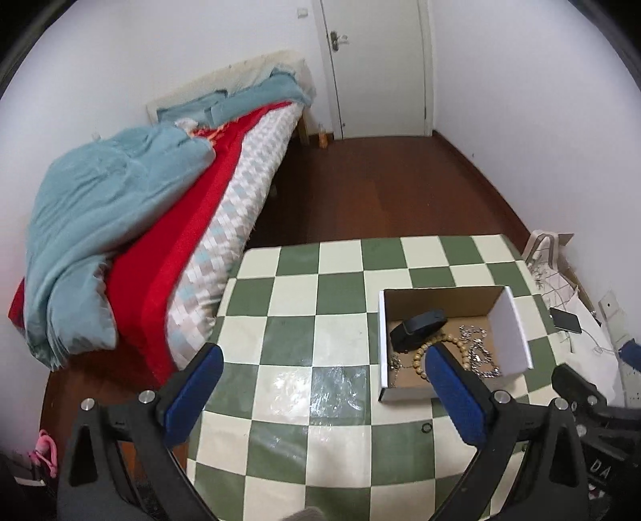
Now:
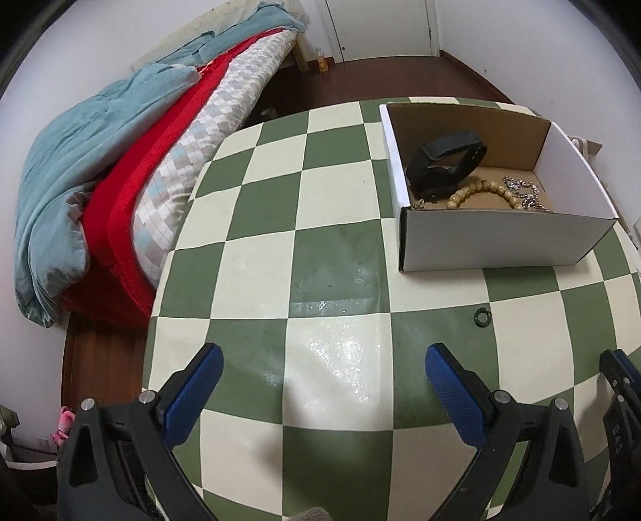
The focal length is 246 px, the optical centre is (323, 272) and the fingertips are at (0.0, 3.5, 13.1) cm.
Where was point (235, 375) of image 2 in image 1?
[272, 456]
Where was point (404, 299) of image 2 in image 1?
[380, 418]
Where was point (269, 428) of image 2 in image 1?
[295, 487]
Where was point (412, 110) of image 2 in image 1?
[400, 294]
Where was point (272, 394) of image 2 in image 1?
[298, 468]
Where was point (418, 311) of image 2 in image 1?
[388, 424]
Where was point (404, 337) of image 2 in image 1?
[379, 439]
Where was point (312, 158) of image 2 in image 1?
[323, 303]
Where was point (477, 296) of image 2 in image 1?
[425, 415]
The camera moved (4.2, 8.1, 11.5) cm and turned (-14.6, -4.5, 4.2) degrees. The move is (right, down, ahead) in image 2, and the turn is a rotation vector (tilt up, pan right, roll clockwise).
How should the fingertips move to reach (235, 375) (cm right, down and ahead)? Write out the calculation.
In image 1: (272, 456)
Lens distortion: large, but it mostly cancels out here
Corrected for the turn = (272, 456) rotated by (14.6, 4.5, -4.2) degrees = (307, 373)
Disparity in x = 307 - 235 = 72 px
Pixels from centre = 307 - 323 = -16 px
Depth = (focal length * move right - pixels from centre * move ahead) / disparity = (246 * 4.2 - (-16) * 11.5) / 72 = (1033.2 - (-184)) / 72 = 1217.2 / 72 = 16.9 cm
Right of the camera ≈ -6.7 cm
Down from the camera ≈ 7.9 cm
Offset = (right, down, depth) - fingertips = (-6.7, 7.9, 16.9) - (0.0, 3.5, 13.1) = (-6.7, 4.4, 3.8) cm
Is that point where the fingertips would close? no
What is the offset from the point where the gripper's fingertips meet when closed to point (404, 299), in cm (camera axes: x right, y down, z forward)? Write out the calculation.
In image 1: (380, 418)
Lens distortion: too large to triangulate
Depth by eye ≈ 16.8 cm
Right of the camera ≈ 5.8 cm
Down from the camera ≈ 2.0 cm
Offset = (right, down, depth) - fingertips = (5.8, 2.0, 16.8) - (0.0, 3.5, 13.1) = (5.8, -1.5, 3.7) cm
Is that point where the fingertips would close? no
